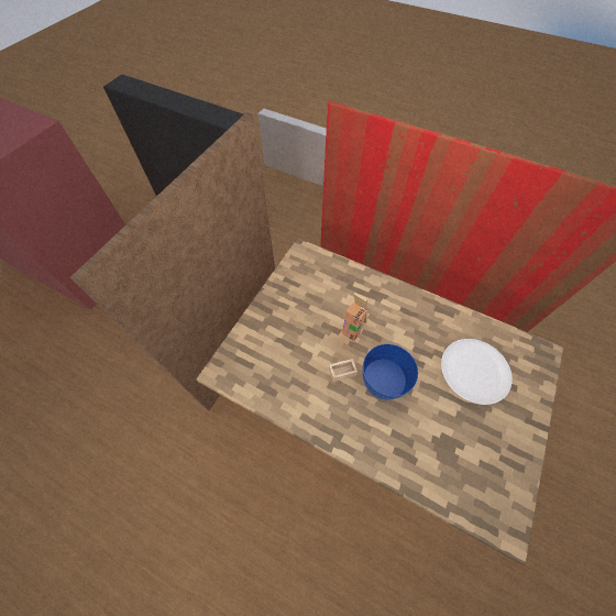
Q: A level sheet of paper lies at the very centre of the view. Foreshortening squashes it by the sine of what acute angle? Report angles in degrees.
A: 60°
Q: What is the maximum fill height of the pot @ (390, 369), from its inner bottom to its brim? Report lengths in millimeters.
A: 87 mm
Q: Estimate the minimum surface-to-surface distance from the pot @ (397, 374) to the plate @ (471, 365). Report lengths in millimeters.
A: 107 mm
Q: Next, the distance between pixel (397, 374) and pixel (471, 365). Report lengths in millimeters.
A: 244 mm
